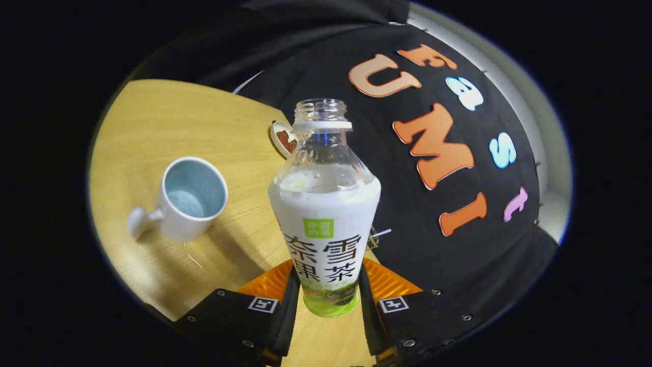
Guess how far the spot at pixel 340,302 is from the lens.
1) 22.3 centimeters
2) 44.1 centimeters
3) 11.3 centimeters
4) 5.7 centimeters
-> 3) 11.3 centimeters
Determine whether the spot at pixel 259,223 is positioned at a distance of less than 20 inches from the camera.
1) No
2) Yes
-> 2) Yes
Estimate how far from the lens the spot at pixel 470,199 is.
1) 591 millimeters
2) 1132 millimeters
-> 1) 591 millimeters
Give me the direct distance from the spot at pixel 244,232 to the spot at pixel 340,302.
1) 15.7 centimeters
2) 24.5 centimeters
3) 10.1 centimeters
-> 2) 24.5 centimeters
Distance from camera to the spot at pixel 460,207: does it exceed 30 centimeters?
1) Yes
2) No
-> 1) Yes
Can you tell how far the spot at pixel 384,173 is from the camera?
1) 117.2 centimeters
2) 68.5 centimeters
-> 2) 68.5 centimeters
